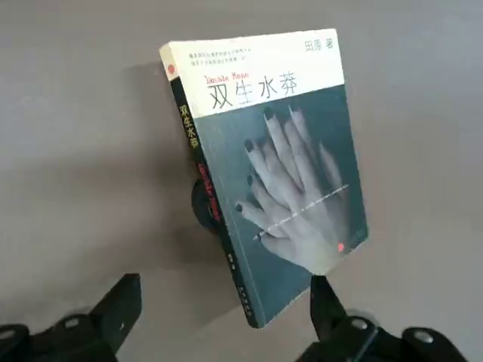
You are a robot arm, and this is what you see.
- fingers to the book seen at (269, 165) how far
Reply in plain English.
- The book seen at (269, 165) sits 10.5 centimetres from the gripper's fingertips.
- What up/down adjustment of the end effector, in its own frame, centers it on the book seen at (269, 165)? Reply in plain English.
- In the gripper's own frame, the vertical correction needed to align with the book seen at (269, 165) is 5.6 centimetres up.
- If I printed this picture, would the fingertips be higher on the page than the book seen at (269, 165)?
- No.
